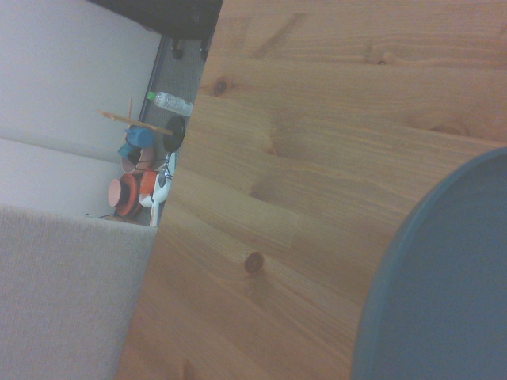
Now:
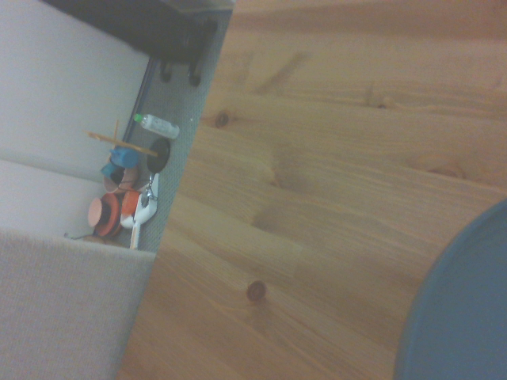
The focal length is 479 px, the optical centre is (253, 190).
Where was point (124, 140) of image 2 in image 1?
[140, 120]
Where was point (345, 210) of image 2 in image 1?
[343, 175]
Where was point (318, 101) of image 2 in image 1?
[316, 62]
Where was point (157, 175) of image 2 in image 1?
[173, 154]
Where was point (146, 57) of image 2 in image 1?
[159, 36]
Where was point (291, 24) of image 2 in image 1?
out of view
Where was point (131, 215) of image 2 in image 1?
[150, 195]
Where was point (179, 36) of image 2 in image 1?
[190, 11]
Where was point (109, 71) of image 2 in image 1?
[123, 50]
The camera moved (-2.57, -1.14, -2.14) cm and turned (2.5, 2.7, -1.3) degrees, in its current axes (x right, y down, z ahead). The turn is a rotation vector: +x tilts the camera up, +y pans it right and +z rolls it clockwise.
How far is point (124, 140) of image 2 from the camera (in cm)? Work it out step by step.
In image 1: (140, 120)
Lens distortion: small
With the camera's turn undone = (140, 120) rotated by (-2.5, -2.7, 1.3) degrees = (118, 138)
Shift in x = 118 - 124 = -6 px, too small to triangulate
Estimated depth ≈ 254.2 cm
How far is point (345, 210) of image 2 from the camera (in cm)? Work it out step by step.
In image 1: (343, 175)
Lens distortion: small
With the camera's turn undone = (343, 175) rotated by (-2.5, -2.7, 1.3) degrees = (320, 198)
Shift in x = 320 - 345 = -25 px
Pixels from centre = 320 - 253 = 67 px
Depth = (focal length × move right - pixels from centre × move ahead) / shift = (479 × (-2.57) - 67 × (-2.14)) / (-25) = (-1231.03 - (-143.38)) / (-25) = -1087.65 / (-25) = 43.5 cm
